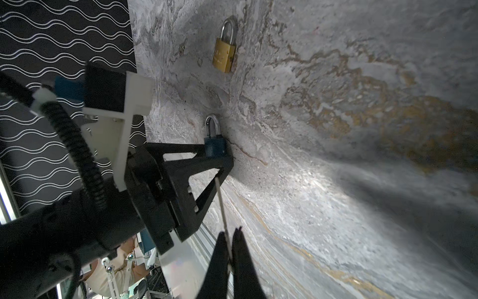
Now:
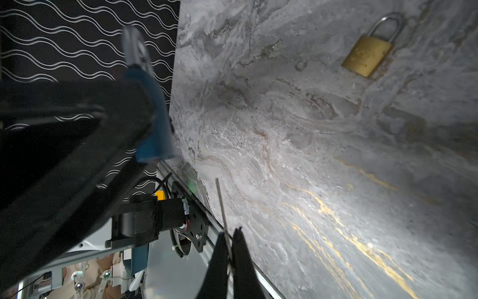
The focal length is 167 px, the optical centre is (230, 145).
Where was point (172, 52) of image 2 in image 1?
[133, 50]
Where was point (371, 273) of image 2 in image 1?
[250, 218]
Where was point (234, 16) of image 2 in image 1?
[159, 14]
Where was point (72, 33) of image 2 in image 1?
[32, 53]
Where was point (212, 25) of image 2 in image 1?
[149, 22]
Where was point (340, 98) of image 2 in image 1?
[221, 89]
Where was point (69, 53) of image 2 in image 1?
[35, 73]
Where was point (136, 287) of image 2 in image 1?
[153, 261]
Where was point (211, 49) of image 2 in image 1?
[153, 47]
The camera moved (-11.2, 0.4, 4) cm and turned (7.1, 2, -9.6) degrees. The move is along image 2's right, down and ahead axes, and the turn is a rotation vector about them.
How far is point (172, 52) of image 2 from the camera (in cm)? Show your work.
Match in image 1: (133, 50)
Lens distortion: small, but non-square pixels can throw off triangulation
Depth by eye ~ 59.9 cm
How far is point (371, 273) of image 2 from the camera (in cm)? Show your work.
Match in image 1: (250, 218)
Lens distortion: small, but non-square pixels can throw off triangulation
Depth by eye ~ 13.4 cm
